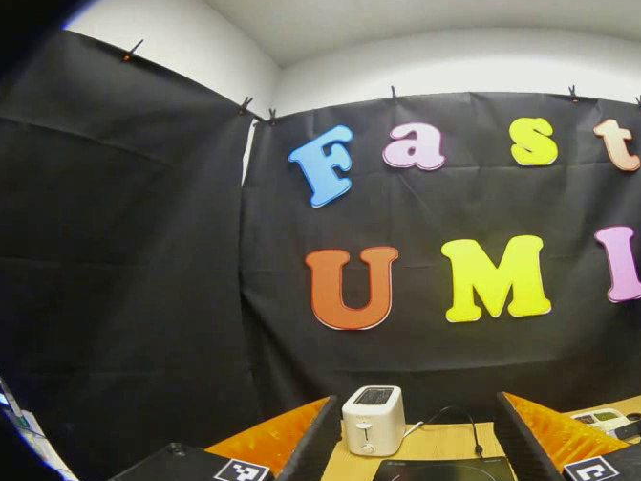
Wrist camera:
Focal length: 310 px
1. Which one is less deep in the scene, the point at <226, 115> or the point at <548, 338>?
the point at <548, 338>
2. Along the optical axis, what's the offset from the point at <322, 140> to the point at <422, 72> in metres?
0.323 m
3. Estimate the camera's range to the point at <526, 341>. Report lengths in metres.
0.710 m
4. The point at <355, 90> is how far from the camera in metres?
1.651 m
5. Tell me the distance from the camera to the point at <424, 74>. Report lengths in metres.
1.455 m
